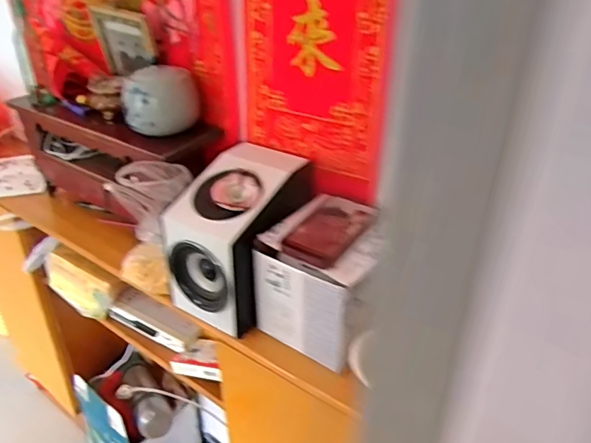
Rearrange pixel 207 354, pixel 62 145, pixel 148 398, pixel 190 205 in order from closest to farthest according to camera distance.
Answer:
pixel 190 205
pixel 207 354
pixel 62 145
pixel 148 398

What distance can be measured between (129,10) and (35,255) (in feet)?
2.141

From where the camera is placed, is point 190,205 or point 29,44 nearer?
point 190,205

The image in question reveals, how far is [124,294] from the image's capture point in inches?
44.08

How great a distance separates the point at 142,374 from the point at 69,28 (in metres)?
1.114

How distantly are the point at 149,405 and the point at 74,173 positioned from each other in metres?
0.676

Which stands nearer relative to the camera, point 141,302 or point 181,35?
point 181,35

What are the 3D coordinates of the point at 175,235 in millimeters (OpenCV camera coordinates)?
(-181, 21, 734)

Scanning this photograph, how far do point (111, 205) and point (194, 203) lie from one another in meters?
0.337

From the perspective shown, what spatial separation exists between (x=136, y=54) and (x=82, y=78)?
0.152 m

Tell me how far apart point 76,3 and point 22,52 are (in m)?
0.193

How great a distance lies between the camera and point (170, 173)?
2.489 feet

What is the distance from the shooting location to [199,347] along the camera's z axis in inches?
38.49

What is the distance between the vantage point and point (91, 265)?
114.1cm

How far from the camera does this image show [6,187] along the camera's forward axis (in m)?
1.214

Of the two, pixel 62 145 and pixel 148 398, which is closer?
pixel 62 145

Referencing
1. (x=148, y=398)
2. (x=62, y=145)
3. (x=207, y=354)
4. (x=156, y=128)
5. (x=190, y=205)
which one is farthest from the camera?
(x=148, y=398)

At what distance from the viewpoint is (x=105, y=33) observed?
940 mm

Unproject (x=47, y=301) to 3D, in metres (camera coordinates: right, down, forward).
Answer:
(-0.674, 0.218, 1.296)

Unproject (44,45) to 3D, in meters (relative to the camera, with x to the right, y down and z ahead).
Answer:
(-0.542, -0.380, 1.034)

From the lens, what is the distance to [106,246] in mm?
1151

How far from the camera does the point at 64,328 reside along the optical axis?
136.2cm

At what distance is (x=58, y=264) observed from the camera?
1.123 meters
